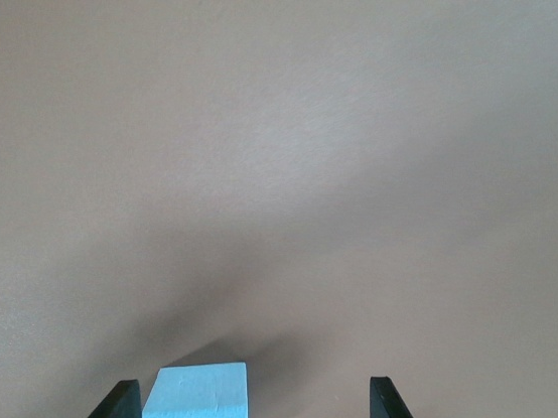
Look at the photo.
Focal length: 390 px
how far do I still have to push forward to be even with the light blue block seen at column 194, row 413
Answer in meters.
0.050
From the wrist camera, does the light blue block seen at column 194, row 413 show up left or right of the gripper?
left
